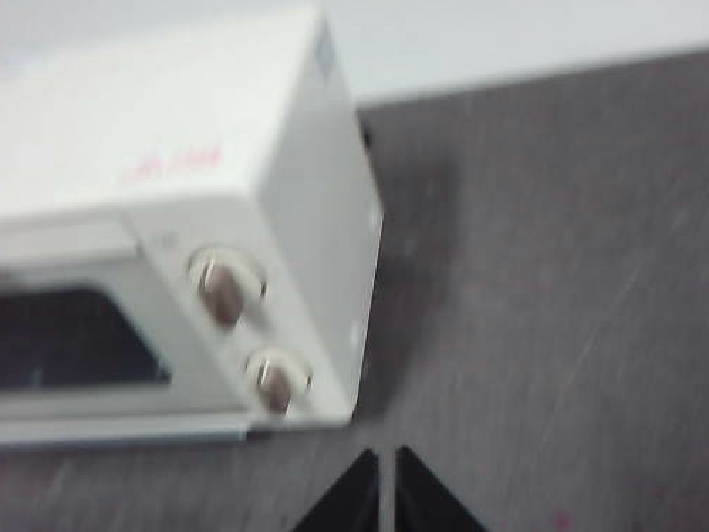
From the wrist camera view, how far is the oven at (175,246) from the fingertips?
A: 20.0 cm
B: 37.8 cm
A: 20.0 cm
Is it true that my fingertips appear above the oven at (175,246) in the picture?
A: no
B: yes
A: no
